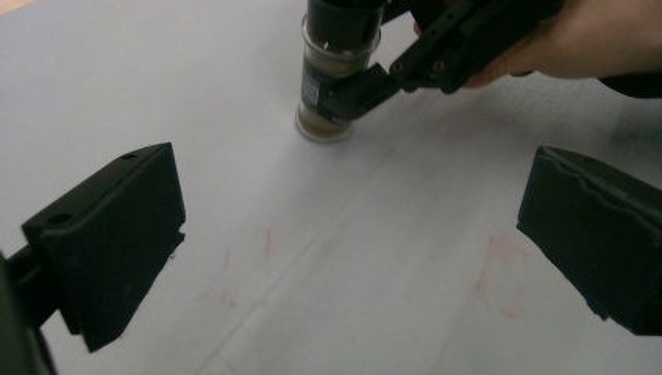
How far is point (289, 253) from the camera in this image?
196 millimetres

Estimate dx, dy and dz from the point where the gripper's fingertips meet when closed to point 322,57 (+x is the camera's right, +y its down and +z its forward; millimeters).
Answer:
(-9, -62, 65)

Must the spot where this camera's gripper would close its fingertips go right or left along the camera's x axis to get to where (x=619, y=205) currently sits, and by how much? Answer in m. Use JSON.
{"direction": "right", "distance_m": 0.050}

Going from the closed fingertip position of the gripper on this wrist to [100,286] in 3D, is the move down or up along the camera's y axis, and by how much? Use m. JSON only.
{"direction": "down", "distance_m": 0.023}

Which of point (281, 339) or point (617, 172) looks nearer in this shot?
point (617, 172)

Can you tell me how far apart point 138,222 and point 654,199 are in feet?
0.33

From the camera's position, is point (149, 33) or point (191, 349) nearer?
point (191, 349)

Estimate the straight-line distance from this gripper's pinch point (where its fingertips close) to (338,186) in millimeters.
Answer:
113

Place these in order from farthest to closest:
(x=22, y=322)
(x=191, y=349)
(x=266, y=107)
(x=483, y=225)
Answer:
1. (x=266, y=107)
2. (x=483, y=225)
3. (x=191, y=349)
4. (x=22, y=322)

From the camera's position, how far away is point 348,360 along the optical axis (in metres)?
0.17

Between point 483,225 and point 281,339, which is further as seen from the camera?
point 483,225

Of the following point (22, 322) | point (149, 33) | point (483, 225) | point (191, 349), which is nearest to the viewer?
point (22, 322)

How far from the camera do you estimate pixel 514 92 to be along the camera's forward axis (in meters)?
0.29

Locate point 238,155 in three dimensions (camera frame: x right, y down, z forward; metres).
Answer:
(-0.061, -0.021, 0.224)

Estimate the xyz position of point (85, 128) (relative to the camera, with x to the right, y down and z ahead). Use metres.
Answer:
(-0.161, -0.038, 0.219)

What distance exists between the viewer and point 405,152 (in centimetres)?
24.1

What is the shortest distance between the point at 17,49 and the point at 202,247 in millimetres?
210

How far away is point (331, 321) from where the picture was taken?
0.592 feet

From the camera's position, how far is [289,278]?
0.19m

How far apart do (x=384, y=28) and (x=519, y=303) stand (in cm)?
24.7

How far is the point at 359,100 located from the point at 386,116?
0.233 ft

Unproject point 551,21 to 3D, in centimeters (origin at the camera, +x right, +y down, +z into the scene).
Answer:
(11.1, -8.4, 16.9)

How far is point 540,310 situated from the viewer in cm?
19.7

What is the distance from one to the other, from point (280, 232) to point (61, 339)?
117 mm

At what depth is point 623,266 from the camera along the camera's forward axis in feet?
0.21

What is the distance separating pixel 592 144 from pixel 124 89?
35.8 cm

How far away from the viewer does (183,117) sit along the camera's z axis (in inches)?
9.18
